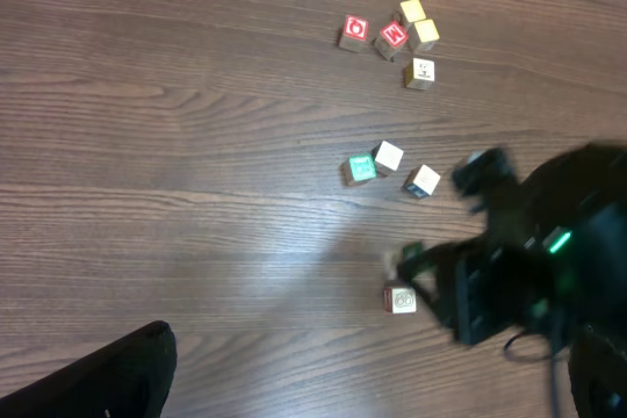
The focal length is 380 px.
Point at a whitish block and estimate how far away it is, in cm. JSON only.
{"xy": [387, 155], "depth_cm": 47.4}
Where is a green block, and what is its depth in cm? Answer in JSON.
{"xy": [361, 161], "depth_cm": 46.3}
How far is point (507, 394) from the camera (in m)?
0.512
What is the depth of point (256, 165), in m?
0.455
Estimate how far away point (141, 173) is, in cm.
41.7
